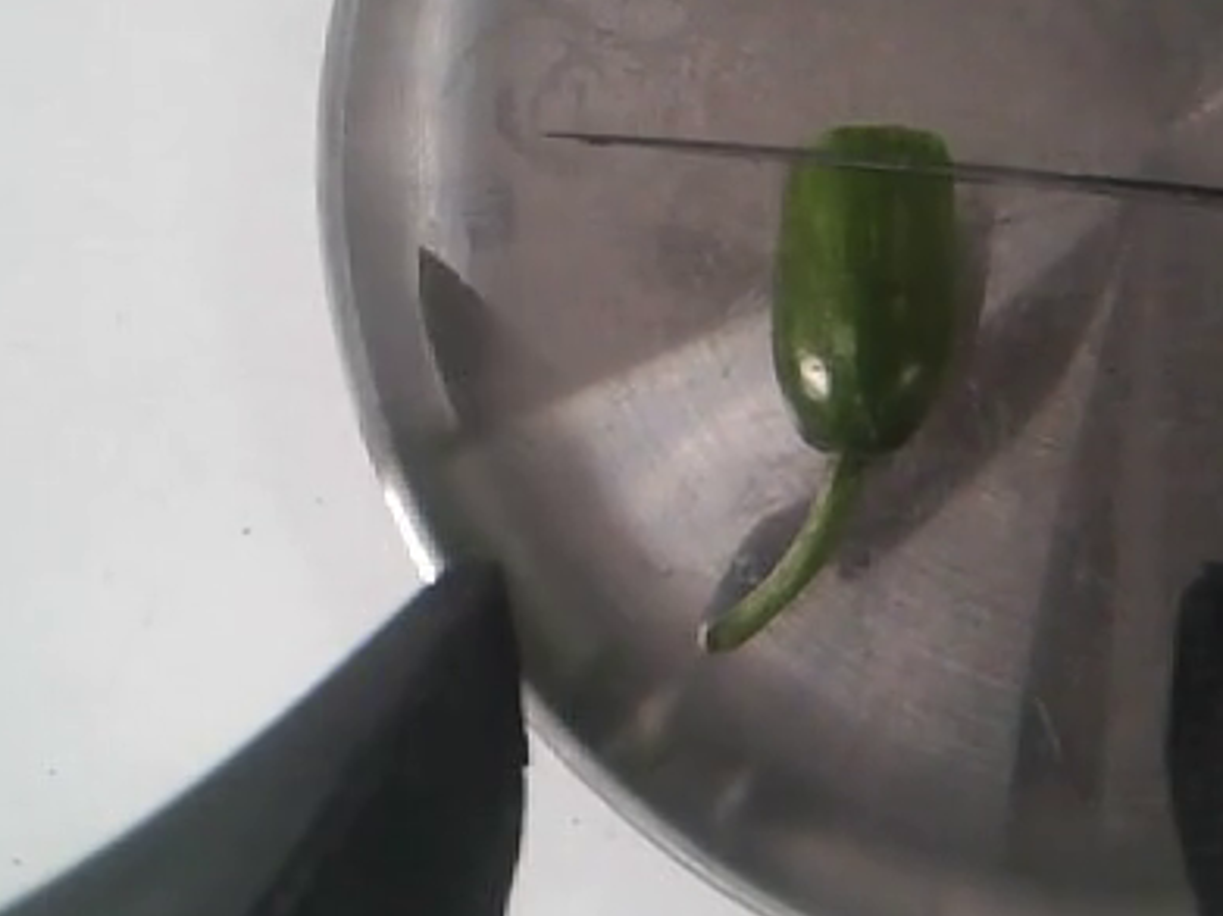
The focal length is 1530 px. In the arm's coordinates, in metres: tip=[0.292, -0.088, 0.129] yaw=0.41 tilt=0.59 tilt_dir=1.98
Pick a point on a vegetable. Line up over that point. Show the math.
Vegetable: at (867, 311)
Going straight down, the gripper lands at: (841, 651)
Error right in the picture ≈ 0.003 m
Error up in the picture ≈ 0.045 m
Picture right, in the arm's axes = (cos(yaw), sin(yaw)) = (cos(0.41), sin(0.41)) = (0.917, 0.399)
Picture up, in the arm's axes = (-sin(yaw), cos(yaw)) = (-0.399, 0.917)
Move = error right × picture right + error up × picture up = 0.003 × (0.917, 0.399) + 0.045 × (-0.399, 0.917) = (-0.015, 0.042) m
Target = tip + move = (0.292, -0.088) + (-0.015, 0.042) = (0.277, -0.046) m
Length of the move = √((-0.015)² + 0.042²) = 0.045 m
Lined up before moving (within 0.02 m)? 0.045 ≥ 0.02, so no
